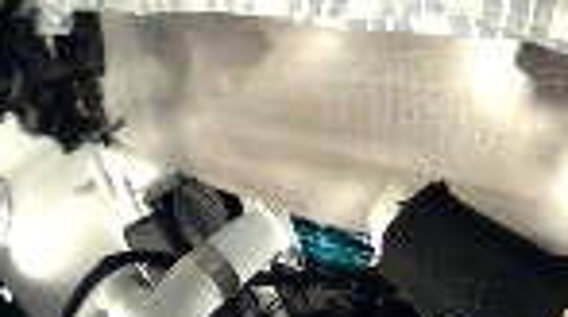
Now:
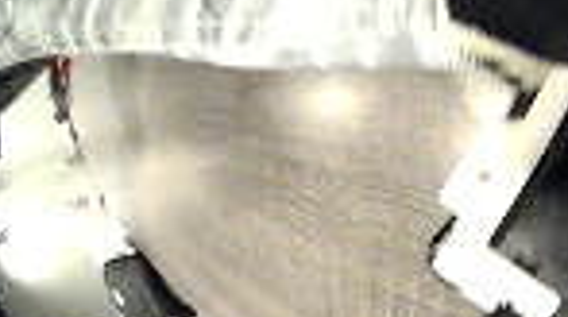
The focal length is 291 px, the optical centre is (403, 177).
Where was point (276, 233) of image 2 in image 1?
[319, 75]
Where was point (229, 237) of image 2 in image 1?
[282, 96]
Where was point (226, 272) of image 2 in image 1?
[276, 130]
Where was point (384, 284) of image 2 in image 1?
[387, 80]
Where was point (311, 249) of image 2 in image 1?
[343, 75]
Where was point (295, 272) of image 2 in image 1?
[332, 98]
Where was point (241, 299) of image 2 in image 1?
[288, 147]
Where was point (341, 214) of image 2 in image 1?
[361, 45]
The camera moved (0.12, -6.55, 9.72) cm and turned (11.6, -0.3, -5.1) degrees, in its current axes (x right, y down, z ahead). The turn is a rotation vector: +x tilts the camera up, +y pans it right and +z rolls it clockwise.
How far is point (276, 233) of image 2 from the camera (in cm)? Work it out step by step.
Match in image 1: (319, 75)
Lens distortion: too large to triangulate
Estimated depth ≈ 12.7 cm
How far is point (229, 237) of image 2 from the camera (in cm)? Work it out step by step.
Match in image 1: (282, 96)
Lens distortion: too large to triangulate
Estimated depth ≈ 15.3 cm
